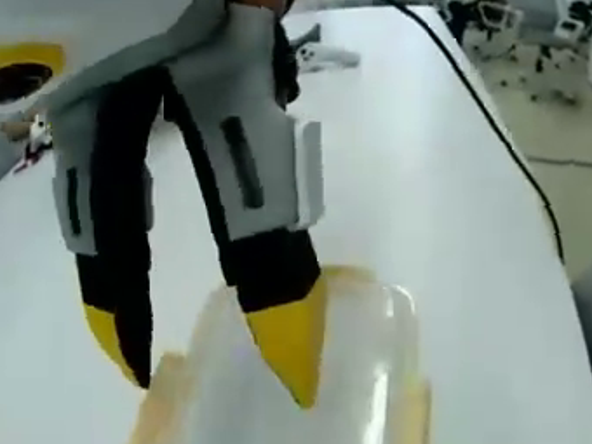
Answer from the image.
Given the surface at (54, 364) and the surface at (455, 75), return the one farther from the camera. The surface at (455, 75).
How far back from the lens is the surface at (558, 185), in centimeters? 152.7 centimetres.
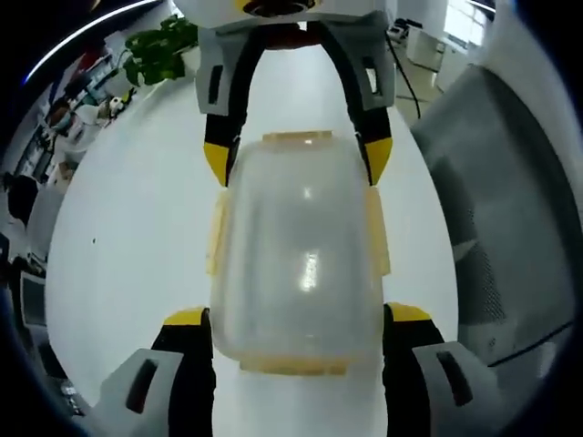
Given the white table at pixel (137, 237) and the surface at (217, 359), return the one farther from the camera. The white table at pixel (137, 237).
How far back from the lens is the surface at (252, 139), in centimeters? 26.5 centimetres.
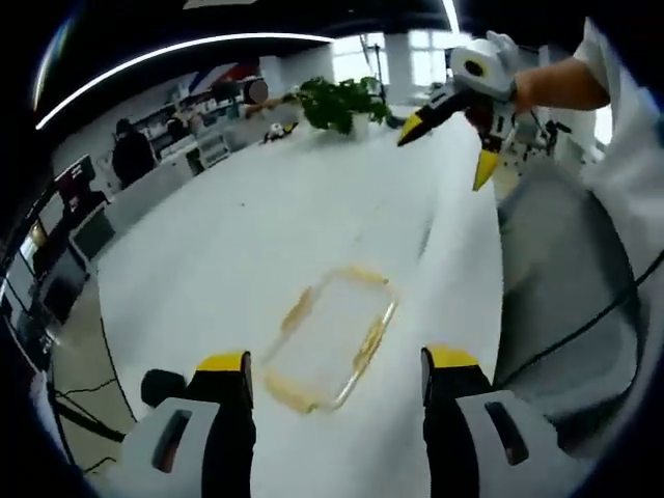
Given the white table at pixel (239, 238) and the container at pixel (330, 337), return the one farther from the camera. The white table.
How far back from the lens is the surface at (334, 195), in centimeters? 49.5 centimetres.
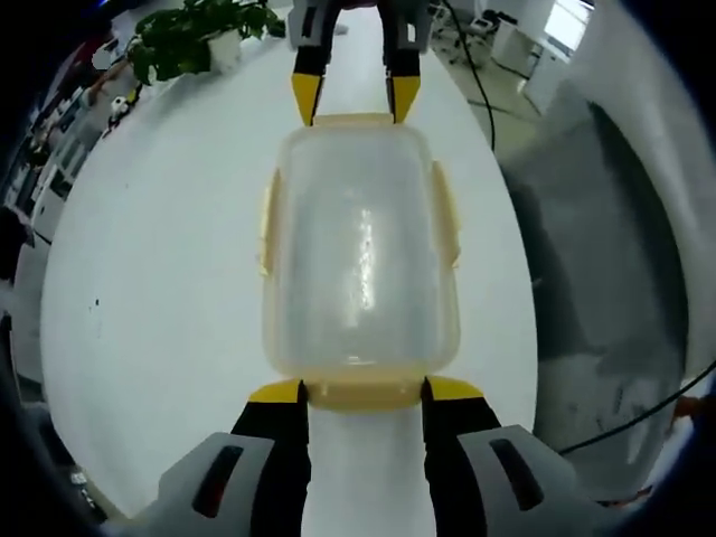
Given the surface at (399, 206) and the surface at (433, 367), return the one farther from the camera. The surface at (399, 206).
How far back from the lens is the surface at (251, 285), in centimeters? 20.3 centimetres.
